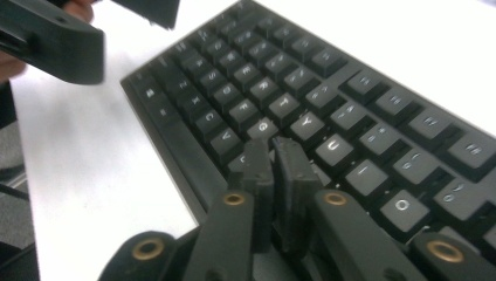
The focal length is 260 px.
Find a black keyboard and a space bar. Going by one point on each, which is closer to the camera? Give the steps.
Black keyboard: pixel (252, 81), depth ≈ 16.0 cm
Space bar: pixel (204, 177), depth ≈ 13.5 cm
Comparison: 13.5 < 16.0
Closer to the camera: space bar
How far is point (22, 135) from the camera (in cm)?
21.3
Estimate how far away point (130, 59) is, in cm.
23.7
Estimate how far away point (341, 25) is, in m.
0.201
